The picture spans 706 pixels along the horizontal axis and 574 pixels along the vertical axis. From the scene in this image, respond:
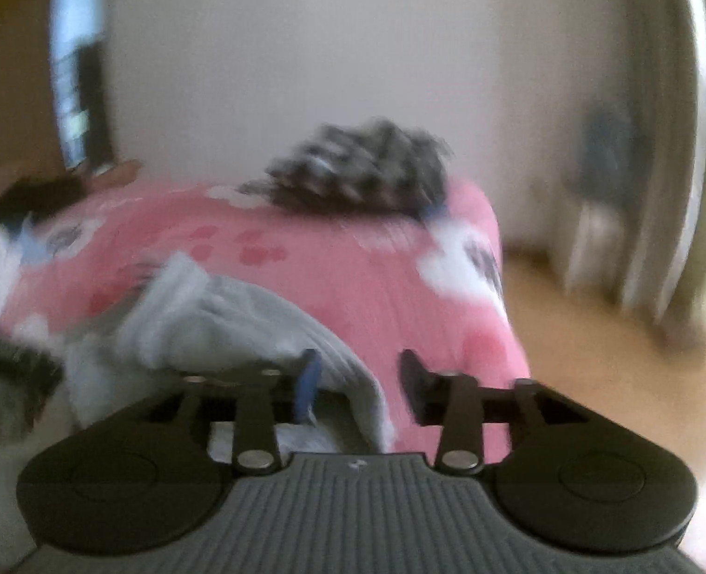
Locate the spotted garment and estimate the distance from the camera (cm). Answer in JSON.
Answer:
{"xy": [364, 170], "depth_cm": 49.6}

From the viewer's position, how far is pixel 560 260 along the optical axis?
4.290ft

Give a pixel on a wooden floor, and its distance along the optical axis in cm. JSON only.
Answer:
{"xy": [583, 324], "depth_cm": 103.2}

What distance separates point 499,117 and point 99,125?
2264mm

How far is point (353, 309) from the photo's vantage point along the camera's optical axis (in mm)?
331

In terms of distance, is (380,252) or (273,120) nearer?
(380,252)

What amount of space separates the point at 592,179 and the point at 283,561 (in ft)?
4.766

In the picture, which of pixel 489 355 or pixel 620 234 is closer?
pixel 489 355

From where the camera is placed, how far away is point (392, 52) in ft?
3.723

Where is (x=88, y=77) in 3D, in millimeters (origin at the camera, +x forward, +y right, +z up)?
(1431, -1706, 1330)

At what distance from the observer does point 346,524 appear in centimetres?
4.4

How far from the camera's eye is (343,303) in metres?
0.338

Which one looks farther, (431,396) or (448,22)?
(448,22)

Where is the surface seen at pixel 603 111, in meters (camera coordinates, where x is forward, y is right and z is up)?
(0.929, 0.937, 0.651)

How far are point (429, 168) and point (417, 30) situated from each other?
1.024m

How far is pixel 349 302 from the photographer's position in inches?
13.37

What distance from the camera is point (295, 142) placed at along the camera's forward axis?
4.704 ft

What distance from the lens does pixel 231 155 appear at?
60.23 inches

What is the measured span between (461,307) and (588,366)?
0.847m
